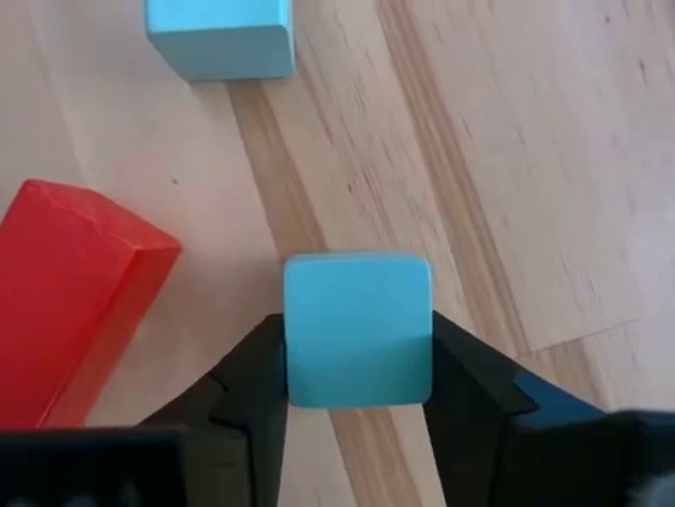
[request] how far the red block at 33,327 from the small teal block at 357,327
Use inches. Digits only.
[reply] 2.6
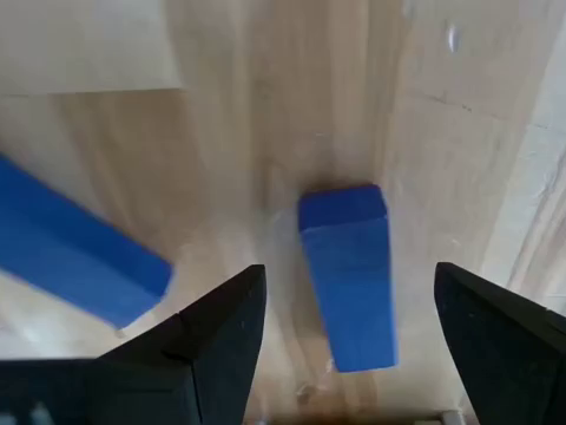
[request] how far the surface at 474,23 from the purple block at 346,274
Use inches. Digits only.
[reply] 2.9
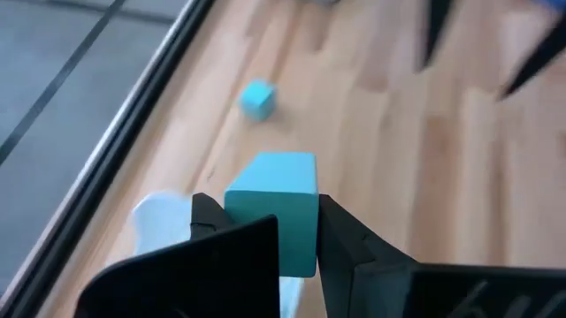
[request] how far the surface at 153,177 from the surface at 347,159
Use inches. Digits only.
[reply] 8.4
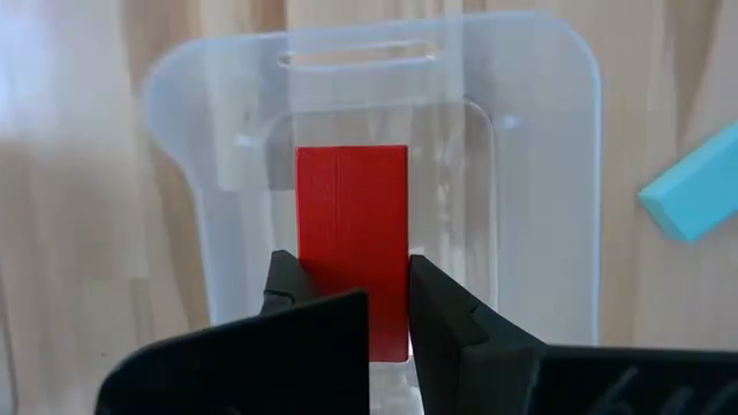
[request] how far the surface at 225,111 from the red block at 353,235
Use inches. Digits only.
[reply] 5.2
